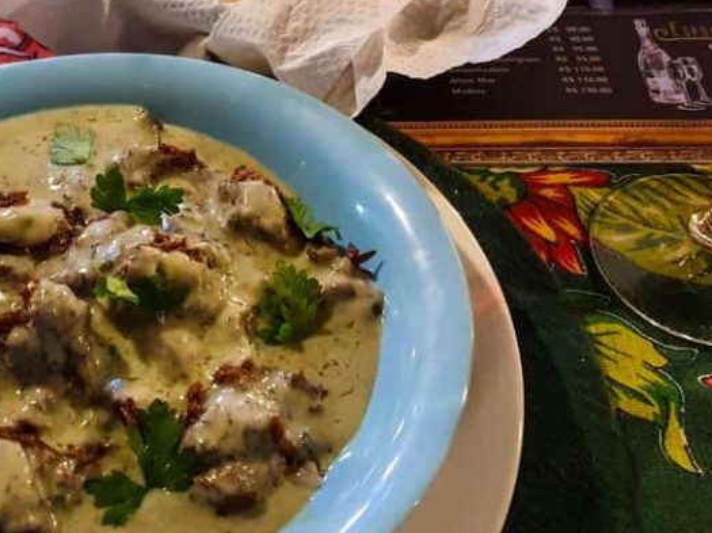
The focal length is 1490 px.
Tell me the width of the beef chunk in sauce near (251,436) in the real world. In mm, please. roughly 32 millimetres
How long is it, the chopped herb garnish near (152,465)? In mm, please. roughly 35 millimetres
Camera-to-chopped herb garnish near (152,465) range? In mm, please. roughly 403 millimetres
